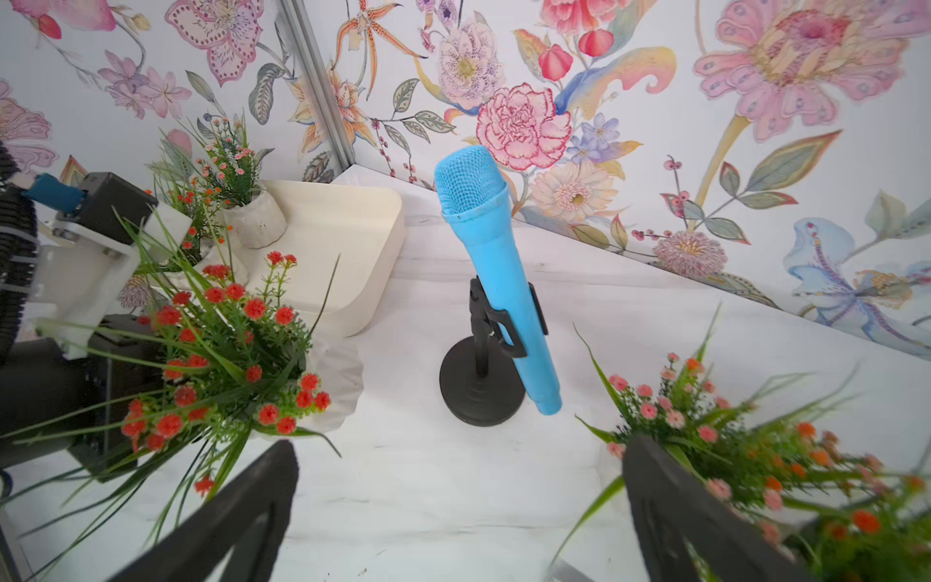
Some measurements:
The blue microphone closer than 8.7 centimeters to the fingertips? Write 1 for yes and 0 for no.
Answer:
0
